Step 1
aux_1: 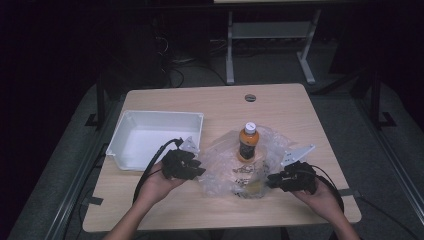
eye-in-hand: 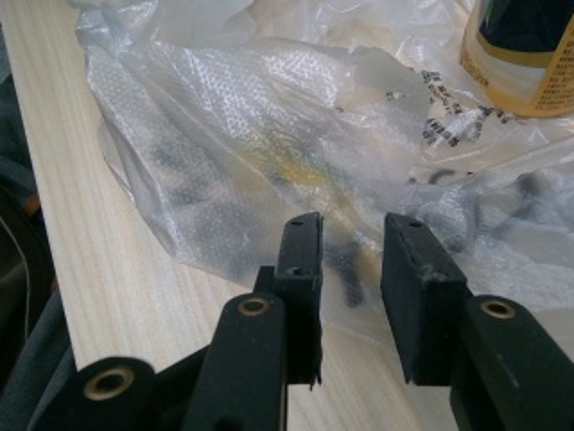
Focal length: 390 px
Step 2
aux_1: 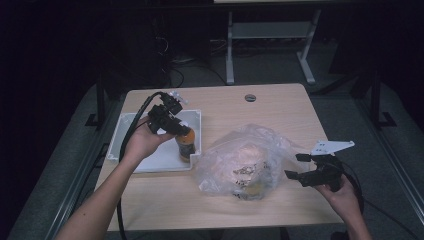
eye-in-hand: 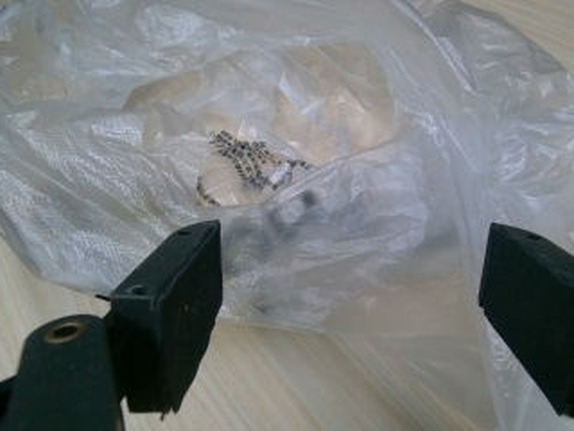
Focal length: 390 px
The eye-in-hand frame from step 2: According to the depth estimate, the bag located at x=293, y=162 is 230 mm from the camera.
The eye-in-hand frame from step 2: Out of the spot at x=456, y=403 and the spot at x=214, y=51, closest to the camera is the spot at x=456, y=403.
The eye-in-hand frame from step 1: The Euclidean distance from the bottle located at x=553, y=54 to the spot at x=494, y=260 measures 83 mm.
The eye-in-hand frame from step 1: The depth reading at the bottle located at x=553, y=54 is 130 mm.
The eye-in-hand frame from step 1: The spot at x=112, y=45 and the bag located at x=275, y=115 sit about 87 mm from each other.
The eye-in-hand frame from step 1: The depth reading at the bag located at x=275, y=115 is 160 mm.
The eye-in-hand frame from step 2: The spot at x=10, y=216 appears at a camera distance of 151 mm.
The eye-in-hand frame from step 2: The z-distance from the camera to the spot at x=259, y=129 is 253 mm.
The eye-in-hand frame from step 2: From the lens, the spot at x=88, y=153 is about 155 mm away.
